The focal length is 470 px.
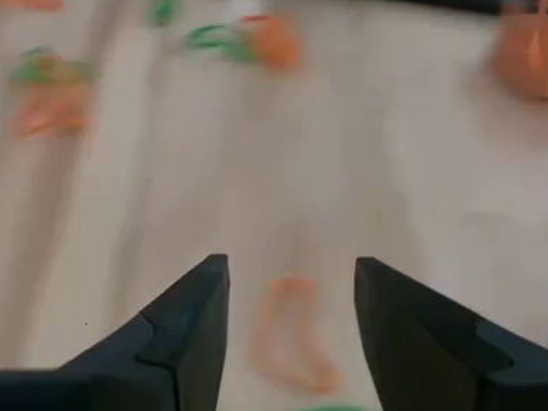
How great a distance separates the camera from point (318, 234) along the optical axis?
0.313 metres

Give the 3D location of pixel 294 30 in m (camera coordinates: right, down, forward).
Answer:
(0.019, -0.175, 0.462)

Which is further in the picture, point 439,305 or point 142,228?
point 142,228

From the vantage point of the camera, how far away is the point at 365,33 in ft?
1.593

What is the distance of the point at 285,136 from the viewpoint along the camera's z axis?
0.365m

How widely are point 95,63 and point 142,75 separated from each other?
40mm

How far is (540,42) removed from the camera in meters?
0.430

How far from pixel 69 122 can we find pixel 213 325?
290 millimetres

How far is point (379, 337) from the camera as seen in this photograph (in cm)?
9.1

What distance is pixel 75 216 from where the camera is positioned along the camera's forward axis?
282mm

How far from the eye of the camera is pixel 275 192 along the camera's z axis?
32.8 centimetres

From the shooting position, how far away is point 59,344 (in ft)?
0.772

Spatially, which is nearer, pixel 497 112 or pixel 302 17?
pixel 497 112

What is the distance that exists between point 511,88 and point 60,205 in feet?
1.429

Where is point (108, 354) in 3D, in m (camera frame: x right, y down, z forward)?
(-0.022, 0.020, 0.061)

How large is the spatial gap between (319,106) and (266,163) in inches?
3.46

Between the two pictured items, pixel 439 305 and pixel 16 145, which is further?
pixel 16 145
